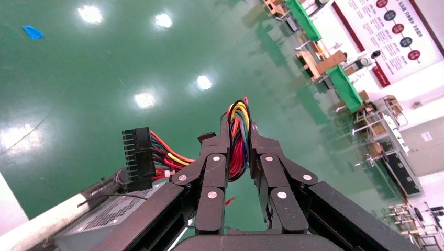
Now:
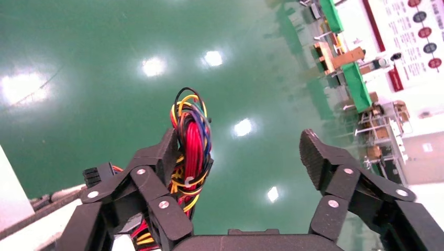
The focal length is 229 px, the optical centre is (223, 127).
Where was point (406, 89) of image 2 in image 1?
[392, 83]
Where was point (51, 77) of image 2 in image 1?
[44, 117]
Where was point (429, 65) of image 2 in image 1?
[409, 58]
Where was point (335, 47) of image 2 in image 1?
[318, 54]
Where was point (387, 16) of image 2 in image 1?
[360, 19]
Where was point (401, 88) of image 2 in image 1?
[388, 83]
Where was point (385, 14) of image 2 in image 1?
[357, 18]
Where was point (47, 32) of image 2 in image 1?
[38, 77]
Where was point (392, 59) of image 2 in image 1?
[373, 57]
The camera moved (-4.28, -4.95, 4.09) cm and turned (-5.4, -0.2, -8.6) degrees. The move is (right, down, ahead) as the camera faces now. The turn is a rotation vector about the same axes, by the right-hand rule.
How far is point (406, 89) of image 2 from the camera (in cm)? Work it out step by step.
Same point in image 1: (392, 83)
Lens distortion: small
Without the rotation = (392, 83) rotated by (5.4, 0.2, 8.6) degrees = (403, 87)
Disparity in x = 403 - 406 = -3 px, too small to triangulate
Depth ~ 605.7 cm
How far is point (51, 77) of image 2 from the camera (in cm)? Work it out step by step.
Same point in image 1: (44, 117)
Lens distortion: small
Without the rotation = (44, 117) rotated by (5.4, 0.2, 8.6) degrees = (48, 68)
Disparity in y = 68 - 77 = -9 px, too small to triangulate
Depth ~ 105.4 cm
